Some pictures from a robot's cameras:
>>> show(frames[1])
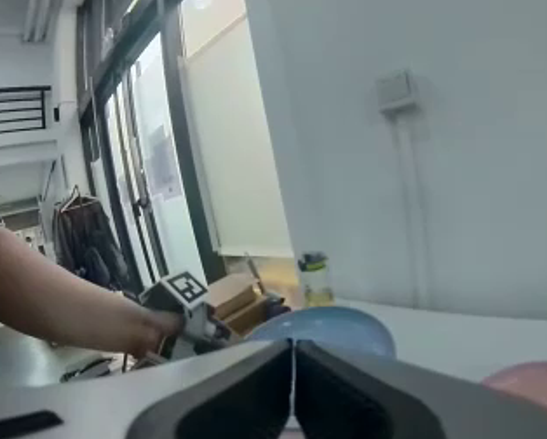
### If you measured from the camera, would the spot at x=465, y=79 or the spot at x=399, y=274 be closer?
the spot at x=465, y=79

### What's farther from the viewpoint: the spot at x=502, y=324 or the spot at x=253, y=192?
the spot at x=253, y=192

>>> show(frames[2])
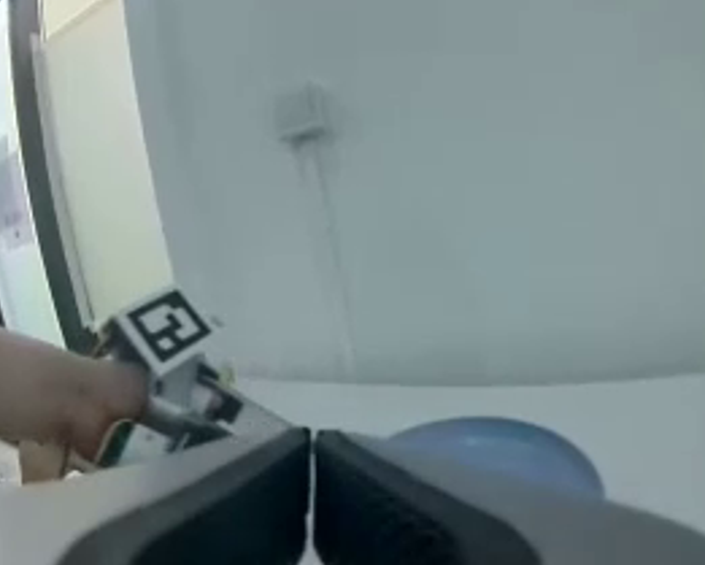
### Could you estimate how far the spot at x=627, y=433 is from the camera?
44.6 centimetres

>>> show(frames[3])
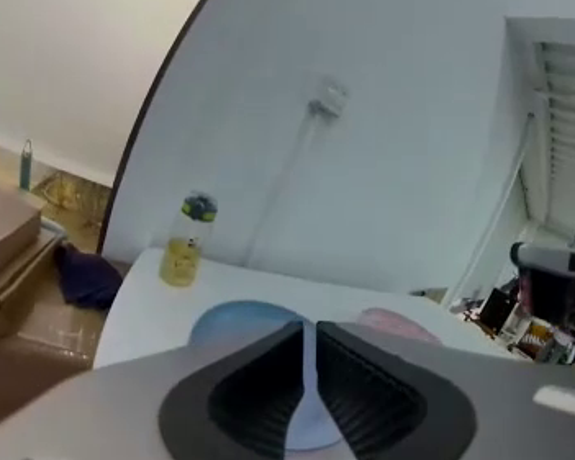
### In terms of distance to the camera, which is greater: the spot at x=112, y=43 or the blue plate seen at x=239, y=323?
the spot at x=112, y=43

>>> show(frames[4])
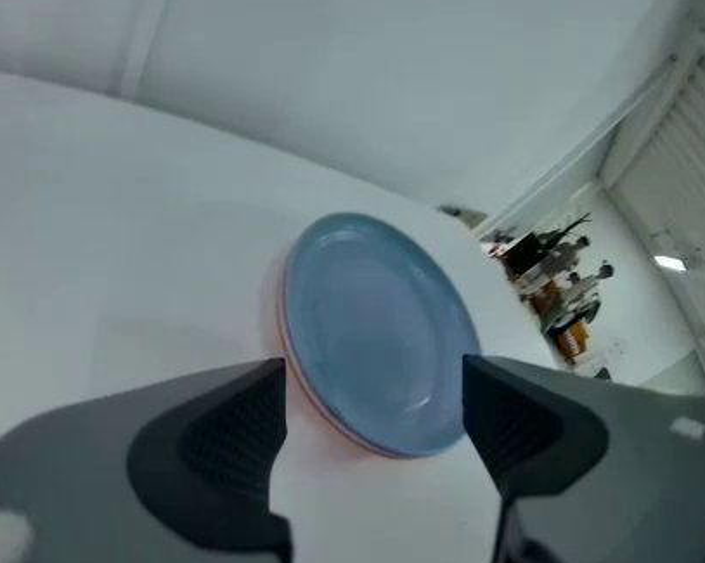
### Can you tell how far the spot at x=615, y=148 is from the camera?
192.9 centimetres

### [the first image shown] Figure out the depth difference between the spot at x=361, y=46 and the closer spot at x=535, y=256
14.5 centimetres

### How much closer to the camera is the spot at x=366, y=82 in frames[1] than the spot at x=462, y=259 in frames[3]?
102.0 centimetres

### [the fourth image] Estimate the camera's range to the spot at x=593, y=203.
325.6 centimetres

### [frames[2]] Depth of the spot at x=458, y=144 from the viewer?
61.7 centimetres

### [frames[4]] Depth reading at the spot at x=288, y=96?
35.3 centimetres

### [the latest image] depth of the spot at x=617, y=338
324.5 centimetres

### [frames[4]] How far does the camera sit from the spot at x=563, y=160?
117.2 centimetres

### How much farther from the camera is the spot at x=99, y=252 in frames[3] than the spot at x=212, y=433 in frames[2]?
19.1 centimetres

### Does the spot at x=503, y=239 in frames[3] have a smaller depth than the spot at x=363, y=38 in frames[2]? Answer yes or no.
no

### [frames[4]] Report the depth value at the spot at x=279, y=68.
30.5 centimetres

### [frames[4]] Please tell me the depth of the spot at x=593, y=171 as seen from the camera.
255.6 centimetres

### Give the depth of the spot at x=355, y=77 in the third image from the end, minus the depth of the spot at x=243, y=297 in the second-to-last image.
12.5 centimetres

